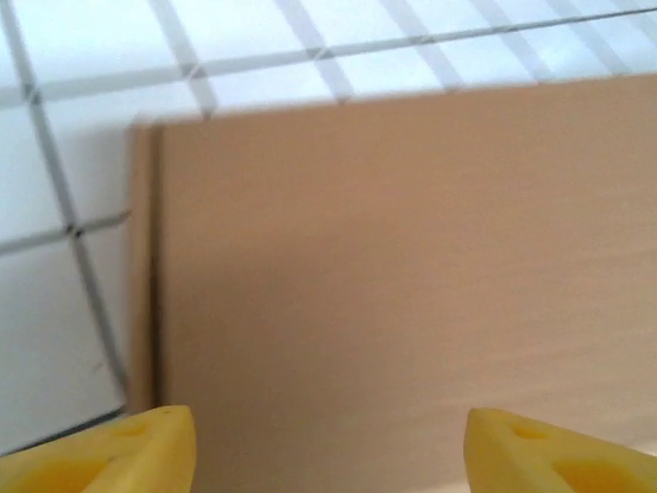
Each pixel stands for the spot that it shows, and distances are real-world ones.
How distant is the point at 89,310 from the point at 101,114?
12.8cm

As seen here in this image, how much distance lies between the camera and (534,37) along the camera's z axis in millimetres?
451

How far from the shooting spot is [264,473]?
15.5 centimetres

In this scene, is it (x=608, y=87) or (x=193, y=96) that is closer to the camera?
(x=608, y=87)

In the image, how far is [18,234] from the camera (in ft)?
0.786

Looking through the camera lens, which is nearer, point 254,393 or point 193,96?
point 254,393

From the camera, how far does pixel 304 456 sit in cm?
15.9

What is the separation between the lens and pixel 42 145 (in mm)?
267

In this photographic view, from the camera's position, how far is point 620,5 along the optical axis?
52.7cm

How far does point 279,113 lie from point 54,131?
0.143 meters

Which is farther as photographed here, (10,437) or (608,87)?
(608,87)

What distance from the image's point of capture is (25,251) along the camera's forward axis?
9.29 inches

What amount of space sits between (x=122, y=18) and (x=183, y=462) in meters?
0.336

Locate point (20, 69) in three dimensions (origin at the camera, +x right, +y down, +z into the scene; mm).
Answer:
(-190, -109, 288)

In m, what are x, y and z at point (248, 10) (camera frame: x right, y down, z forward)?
(-0.062, -0.183, 0.367)

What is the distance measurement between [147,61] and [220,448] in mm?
265

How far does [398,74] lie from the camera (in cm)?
37.5

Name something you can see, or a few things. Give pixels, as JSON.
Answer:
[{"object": "cardboard panel", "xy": [419, 270]}]
